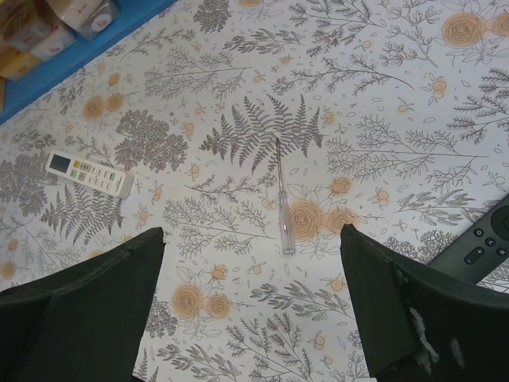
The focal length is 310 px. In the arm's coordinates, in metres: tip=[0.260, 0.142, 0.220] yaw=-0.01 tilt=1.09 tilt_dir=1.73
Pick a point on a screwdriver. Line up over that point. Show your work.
Screwdriver: at (285, 224)
Going straight down, the gripper lands at: (315, 246)
Offset right in the image ~ -0.032 m
Offset up in the image ~ 0.025 m
Image right, in the arm's axes = (cos(yaw), sin(yaw)) = (cos(-0.01), sin(-0.01)) = (1.000, -0.010)
Image up, in the arm's axes = (-sin(yaw), cos(yaw)) = (0.010, 1.000)
Move = offset right * image right + offset up * image up = -0.032 * (1.000, -0.010) + 0.025 * (0.010, 1.000) = (-0.032, 0.025) m
Goal = tip + move = (0.260, 0.142) + (-0.032, 0.025) = (0.228, 0.167) m
Length of the move = sqrt((-0.032)**2 + 0.025**2) = 0.041 m
Lined up before the move (within 0.02 m)? 0.041 >= 0.02, so no
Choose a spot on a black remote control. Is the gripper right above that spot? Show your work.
Black remote control: at (481, 248)
Going straight down, the gripper lands at: (315, 246)
Offset right in the image ~ 0.153 m
Offset up in the image ~ -0.003 m
Image right, in the arm's axes = (cos(yaw), sin(yaw)) = (cos(-0.01), sin(-0.01)) = (1.000, -0.010)
Image up, in the arm's axes = (-sin(yaw), cos(yaw)) = (0.010, 1.000)
Move = offset right * image right + offset up * image up = 0.153 * (1.000, -0.010) + (-0.003) * (0.010, 1.000) = (0.153, -0.005) m
Goal = tip + move = (0.260, 0.142) + (0.153, -0.005) = (0.413, 0.137) m
Length of the move = sqrt(0.153**2 + (-0.005)**2) = 0.153 m
Lined up (within 0.02 m)? 0.153 >= 0.02, so no
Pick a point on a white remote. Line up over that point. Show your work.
White remote: at (114, 182)
Going straight down, the gripper lands at: (315, 246)
Offset right in the image ~ -0.261 m
Offset up in the image ~ 0.086 m
Image right, in the arm's axes = (cos(yaw), sin(yaw)) = (cos(-0.01), sin(-0.01)) = (1.000, -0.010)
Image up, in the arm's axes = (-sin(yaw), cos(yaw)) = (0.010, 1.000)
Move = offset right * image right + offset up * image up = -0.261 * (1.000, -0.010) + 0.086 * (0.010, 1.000) = (-0.260, 0.089) m
Goal = tip + move = (0.260, 0.142) + (-0.260, 0.089) = (0.000, 0.231) m
Length of the move = sqrt((-0.260)**2 + 0.089**2) = 0.275 m
Lined up before the move (within 0.02 m)? 0.275 >= 0.02, so no
